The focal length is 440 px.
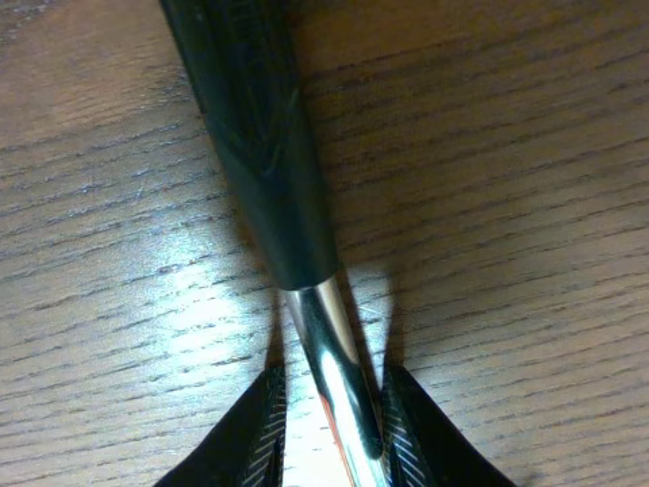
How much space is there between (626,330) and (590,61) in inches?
2.04

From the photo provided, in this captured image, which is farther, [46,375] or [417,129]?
[46,375]

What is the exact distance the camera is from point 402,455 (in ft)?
0.202

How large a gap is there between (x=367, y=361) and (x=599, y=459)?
0.060m

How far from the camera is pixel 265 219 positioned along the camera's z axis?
6.8 centimetres

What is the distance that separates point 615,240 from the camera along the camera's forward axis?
7.7 centimetres

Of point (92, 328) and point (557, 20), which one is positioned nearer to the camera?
point (557, 20)

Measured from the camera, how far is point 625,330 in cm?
8.4

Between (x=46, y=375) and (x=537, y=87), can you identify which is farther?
(x=46, y=375)

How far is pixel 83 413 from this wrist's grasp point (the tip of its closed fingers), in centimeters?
5.5

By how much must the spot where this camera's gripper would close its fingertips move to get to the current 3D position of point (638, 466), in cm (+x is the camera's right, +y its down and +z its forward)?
(7.1, 1.6, 0.4)

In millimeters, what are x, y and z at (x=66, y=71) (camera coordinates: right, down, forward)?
(-40, -27, 69)

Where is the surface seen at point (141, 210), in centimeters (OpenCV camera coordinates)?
(-3.2, -0.6, 7.8)

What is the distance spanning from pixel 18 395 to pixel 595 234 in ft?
0.400

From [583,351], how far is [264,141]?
0.243 feet

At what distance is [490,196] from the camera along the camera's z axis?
75mm

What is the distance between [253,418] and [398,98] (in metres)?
0.057

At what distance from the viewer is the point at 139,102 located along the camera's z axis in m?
0.070

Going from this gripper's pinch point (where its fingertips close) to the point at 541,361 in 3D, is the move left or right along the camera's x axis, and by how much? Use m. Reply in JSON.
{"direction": "right", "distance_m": 0.043}

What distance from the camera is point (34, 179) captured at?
76 mm

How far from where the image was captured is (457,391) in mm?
92

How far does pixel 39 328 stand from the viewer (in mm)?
89

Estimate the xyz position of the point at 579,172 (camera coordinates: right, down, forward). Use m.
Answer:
(0.043, -0.012, 0.072)

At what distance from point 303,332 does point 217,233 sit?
23mm
